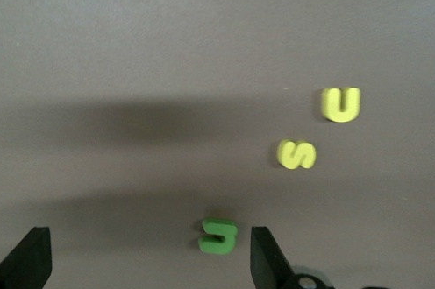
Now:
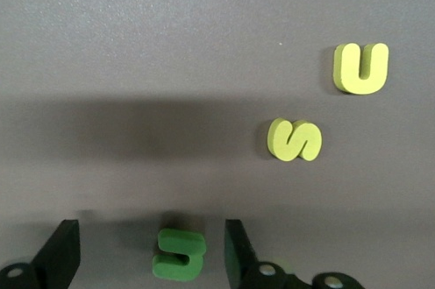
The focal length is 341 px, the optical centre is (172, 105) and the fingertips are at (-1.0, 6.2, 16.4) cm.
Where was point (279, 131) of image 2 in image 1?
[285, 149]
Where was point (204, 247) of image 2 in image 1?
[235, 230]
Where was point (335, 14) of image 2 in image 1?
[322, 67]
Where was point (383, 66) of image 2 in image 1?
[356, 104]
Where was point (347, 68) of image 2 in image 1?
[331, 104]
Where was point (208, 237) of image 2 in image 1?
[237, 223]
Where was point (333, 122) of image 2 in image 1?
[322, 140]
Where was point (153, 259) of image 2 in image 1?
[200, 239]
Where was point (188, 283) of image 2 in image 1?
[225, 255]
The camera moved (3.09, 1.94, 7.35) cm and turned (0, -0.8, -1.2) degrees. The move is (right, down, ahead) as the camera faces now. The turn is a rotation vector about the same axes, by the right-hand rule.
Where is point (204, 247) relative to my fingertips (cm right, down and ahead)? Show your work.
In image 1: (235, 230)
Lens distortion: small
Corrected for the turn = (235, 230) rotated by (0, 0.8, 1.2) degrees = (237, 232)
Shift in x = 237 − 204 = 33 px
Pixels from centre = 237 − 172 = 65 px
Depth = (focal length × move right − pixels from centre × move ahead) ÷ shift = (341 × 3.09 − 65 × 7.35) ÷ 33 = (1053.69 − 477.75) ÷ 33 = 575.94 ÷ 33 = 17.5 cm
Right of the camera = (x − centre x) × depth ÷ focal length = (204 − 172) × 17.5 ÷ 341 = 1.6 cm
Down from the camera = (y − centre y) × depth ÷ focal length = (247 − 105) × 17.5 ÷ 341 = 7.3 cm
Offset = (right, down, depth) − fingertips = (1.6, 7.3, 17.5) − (-1.0, 6.2, 16.4) = (2.6, 1.1, 1.1) cm
Is that point where the fingertips would close? maybe
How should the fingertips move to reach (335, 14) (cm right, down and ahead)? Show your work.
In image 1: (322, 67)
Lens distortion: small
Corrected for the turn = (322, 67) rotated by (0, 0.8, 1.2) degrees = (328, 70)
Shift in y = 70 − 14 = 56 px
Pixels from centre = 70 − 105 = -35 px
Depth = (focal length × move down − pixels from centre × move ahead) ÷ shift = (341 × 1.94 − (-35) × 7.35) ÷ 56 = (661.54 − (-257.25)) ÷ 56 = 918.79 ÷ 56 = 16.4 cm
Right of the camera = (x − centre x) × depth ÷ focal length = (335 − 172) × 16.4 ÷ 341 = 7.8 cm
Down from the camera = (y − centre y) × depth ÷ focal length = (14 − 105) × 16.4 ÷ 341 = -4.4 cm
Offset = (right, down, depth) − fingertips = (7.8, -4.4, 16.4) − (-1.0, 6.2, 16.4) = (8.8, -10.6, 0.0) cm
Is that point where the fingertips would close? no
